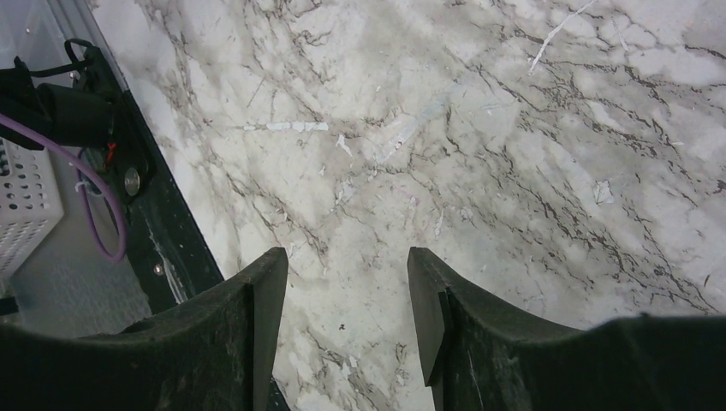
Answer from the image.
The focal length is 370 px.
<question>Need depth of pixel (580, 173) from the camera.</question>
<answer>7.2 inches</answer>
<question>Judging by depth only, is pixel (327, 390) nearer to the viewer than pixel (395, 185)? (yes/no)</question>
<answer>no</answer>
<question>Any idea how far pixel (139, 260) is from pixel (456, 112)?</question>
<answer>14.8 inches</answer>
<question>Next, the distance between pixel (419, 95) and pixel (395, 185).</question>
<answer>2.3 inches</answer>
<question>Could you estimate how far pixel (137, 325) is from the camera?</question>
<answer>3.0 inches</answer>
